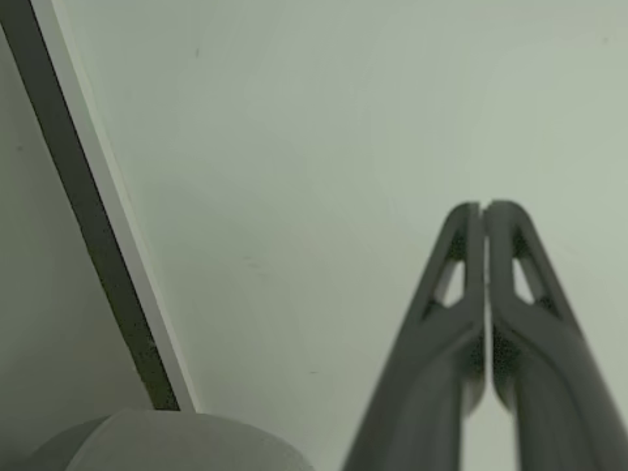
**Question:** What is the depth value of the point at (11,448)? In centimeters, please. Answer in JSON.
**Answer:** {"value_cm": 79.2}

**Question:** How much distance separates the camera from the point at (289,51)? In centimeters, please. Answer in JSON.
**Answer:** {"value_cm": 66.1}

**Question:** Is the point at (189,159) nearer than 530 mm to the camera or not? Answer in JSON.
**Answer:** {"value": false}

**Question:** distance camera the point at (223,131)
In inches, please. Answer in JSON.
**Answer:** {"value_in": 29.1}

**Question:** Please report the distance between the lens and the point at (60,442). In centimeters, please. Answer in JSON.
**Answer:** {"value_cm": 77.0}

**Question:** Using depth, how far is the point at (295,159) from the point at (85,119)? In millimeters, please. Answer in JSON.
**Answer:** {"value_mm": 230}

